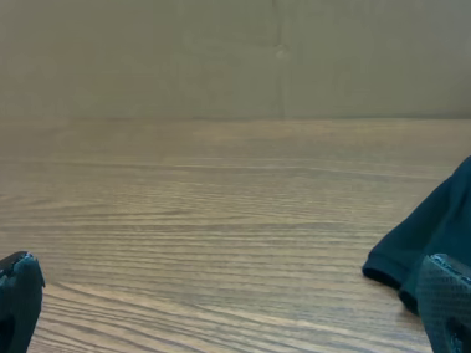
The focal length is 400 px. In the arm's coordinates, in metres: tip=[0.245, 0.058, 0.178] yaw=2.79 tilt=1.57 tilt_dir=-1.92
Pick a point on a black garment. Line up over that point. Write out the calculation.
Black garment: at (454, 226)
Spot straight below the gripper: below the image
Offset right in the image ≈ 0.173 m
Offset up in the image ≈ 0.206 m
Image right, in the arm's axes = (cos(yaw), sin(yaw)) = (cos(2.79), sin(2.79)) = (-0.939, 0.344)
Image up, in the arm's axes = (-sin(yaw), cos(yaw)) = (-0.344, -0.939)
Move = offset right × image right + offset up × image up = 0.173 × (-0.939, 0.344) + 0.206 × (-0.344, -0.939) = (-0.233, -0.134) m
Target = tip + move = (0.245, 0.058) + (-0.233, -0.134) = (0.012, -0.076) m
Distance to move = √((-0.233)² + (-0.134)²) = 0.269 m
Lined up to begin with (within 0.02 m)? 0.269 ≥ 0.02, so no
